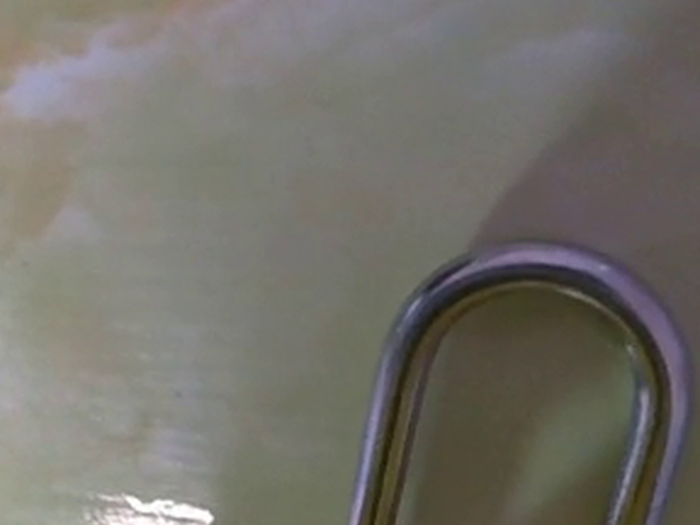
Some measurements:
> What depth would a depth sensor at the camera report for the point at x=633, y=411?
7.8 centimeters
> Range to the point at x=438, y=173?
7.8 centimeters
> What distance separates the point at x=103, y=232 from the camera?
8.9 centimeters
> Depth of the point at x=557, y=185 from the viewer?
7.6 centimeters
